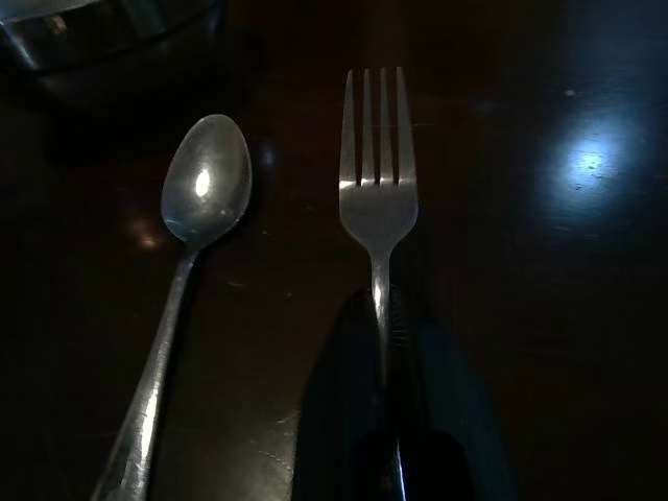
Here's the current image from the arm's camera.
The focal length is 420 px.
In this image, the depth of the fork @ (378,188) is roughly 124 millimetres.
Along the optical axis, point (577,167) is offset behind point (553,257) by 24 millimetres.
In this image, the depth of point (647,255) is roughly 133 millimetres.
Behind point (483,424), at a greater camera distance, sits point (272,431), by 45 millimetres.
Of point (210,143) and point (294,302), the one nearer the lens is point (294,302).
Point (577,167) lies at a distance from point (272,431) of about 141 millimetres.
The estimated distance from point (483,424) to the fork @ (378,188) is 72 millimetres.
